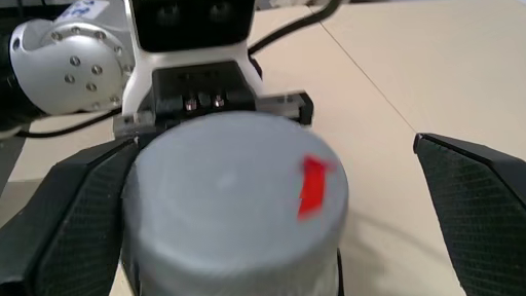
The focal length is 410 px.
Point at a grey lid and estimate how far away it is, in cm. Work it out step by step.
Pixel: (212, 192)
Edges: (125, 212), (347, 194)
Span in pixels = √((347 − 125)² + (212 − 194)²) = 223 px
True span ≈ 4.6 cm
Distance = focal length × true span ÷ span in pixels = 410 × 4.6 ÷ 223 = 8.5 cm
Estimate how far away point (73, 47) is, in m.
0.213
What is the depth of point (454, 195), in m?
0.085
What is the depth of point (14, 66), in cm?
21.5
